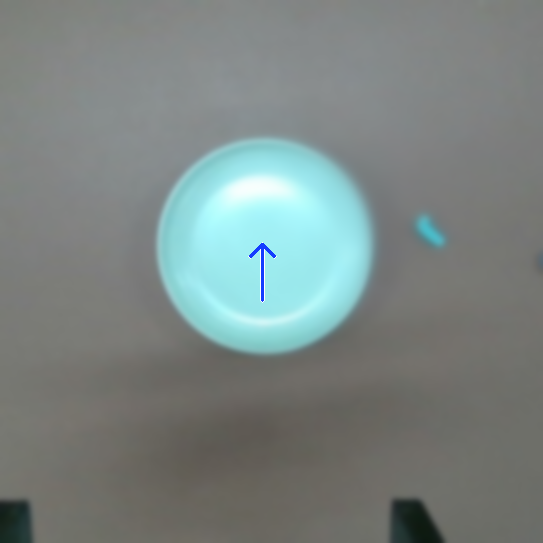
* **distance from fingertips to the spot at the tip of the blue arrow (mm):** 429
